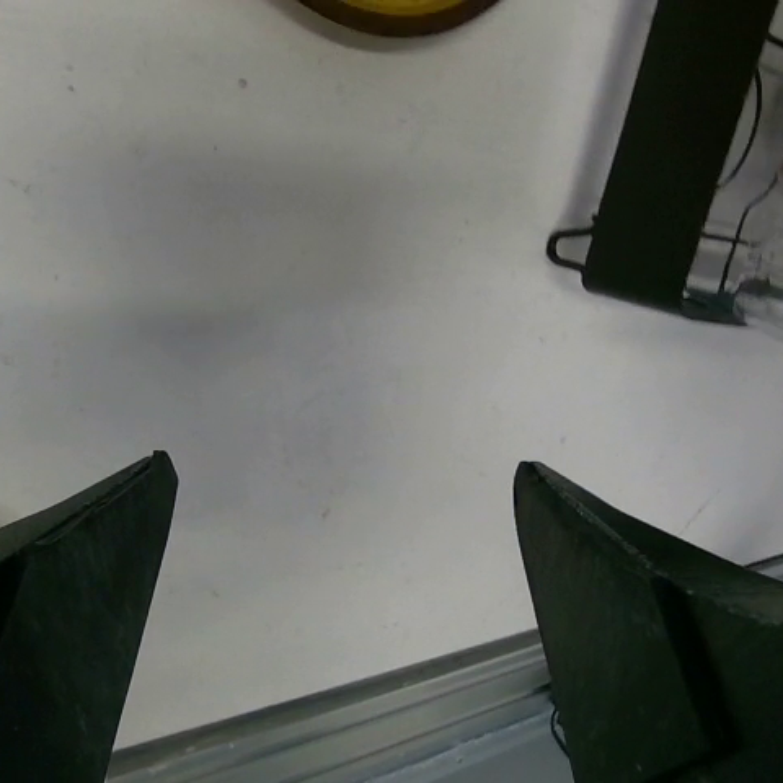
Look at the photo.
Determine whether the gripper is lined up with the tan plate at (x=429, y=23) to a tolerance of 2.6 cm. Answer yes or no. no
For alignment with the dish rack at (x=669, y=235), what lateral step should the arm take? 12.0 cm to the right
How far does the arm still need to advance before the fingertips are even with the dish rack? about 12.2 cm
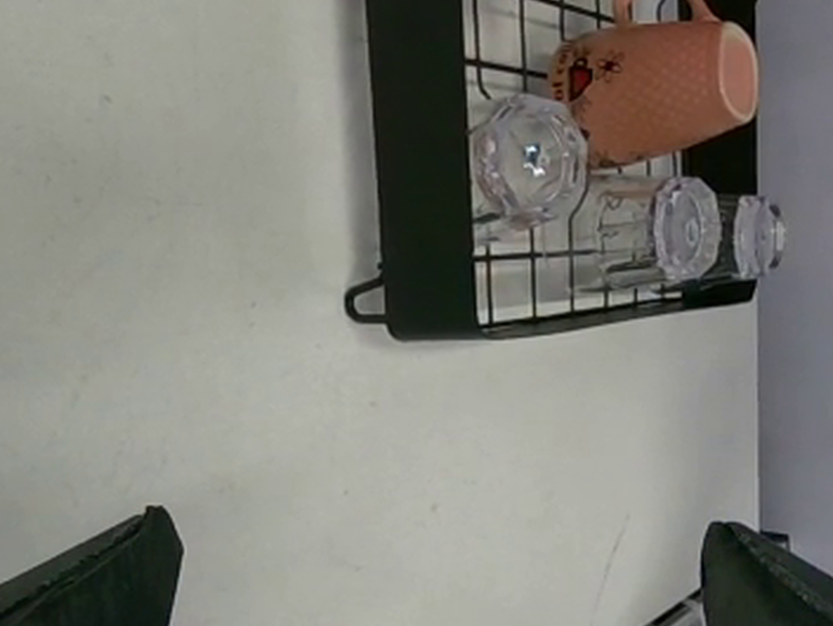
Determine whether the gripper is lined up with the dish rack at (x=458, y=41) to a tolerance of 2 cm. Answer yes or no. no
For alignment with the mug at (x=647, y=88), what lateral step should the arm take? 8.4 cm to the right
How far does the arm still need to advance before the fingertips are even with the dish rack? about 24.6 cm
